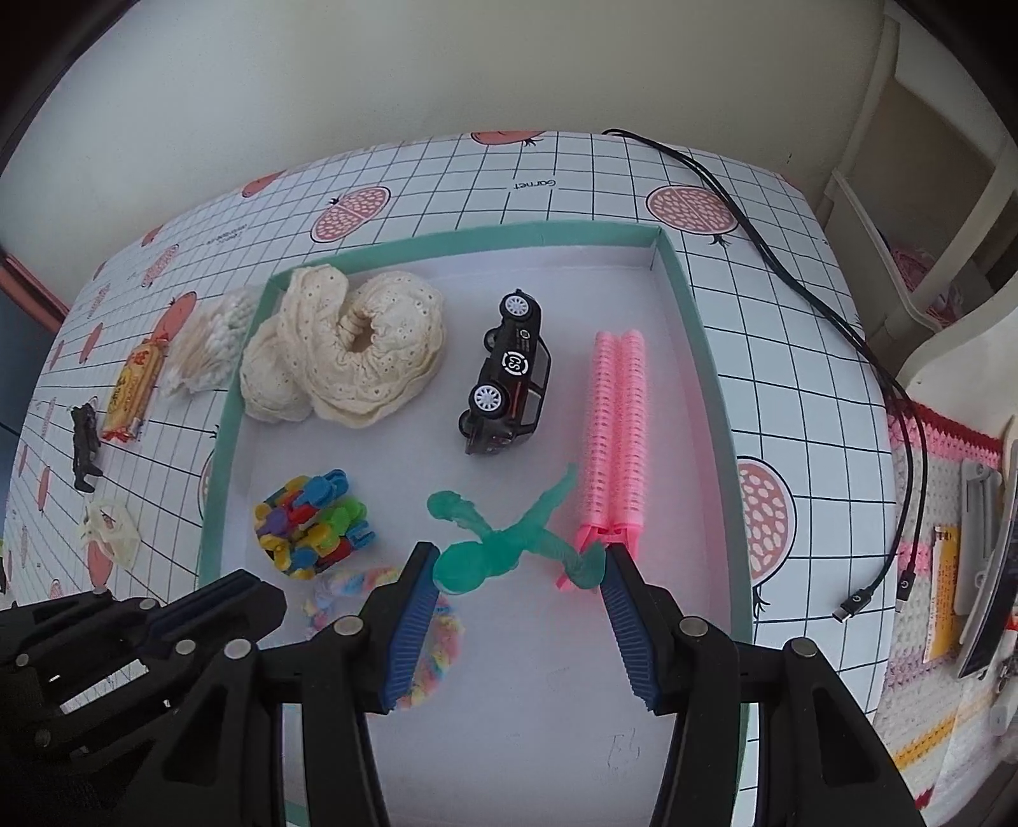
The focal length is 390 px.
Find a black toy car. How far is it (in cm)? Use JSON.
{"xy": [507, 397], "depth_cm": 14.1}
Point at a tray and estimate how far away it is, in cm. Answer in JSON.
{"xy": [535, 728], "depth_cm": 12.7}
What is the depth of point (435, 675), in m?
0.130
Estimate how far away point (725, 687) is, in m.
0.056
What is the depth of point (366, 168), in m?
0.269
